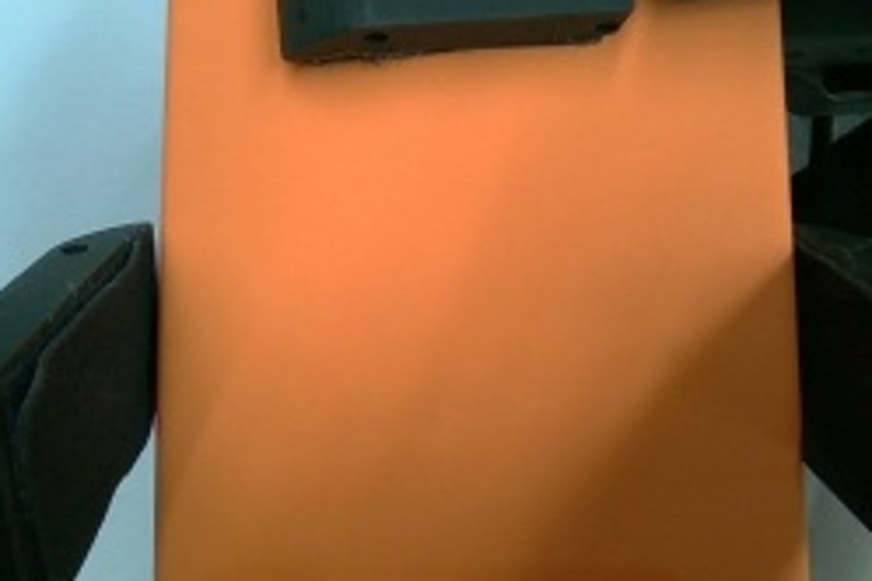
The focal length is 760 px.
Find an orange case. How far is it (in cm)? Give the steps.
Pixel: (478, 495)
Edge pixels: (166, 265), (789, 265)
Apparent size = 789 - 166 = 623 px
Physical size ≈ 7.0 cm
Depth = focal length · physical size / apparent size = 760 · 7.0 / 623 = 8.5 cm
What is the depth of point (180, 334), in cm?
8.7
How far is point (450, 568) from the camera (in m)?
0.09
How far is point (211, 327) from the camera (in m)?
0.09
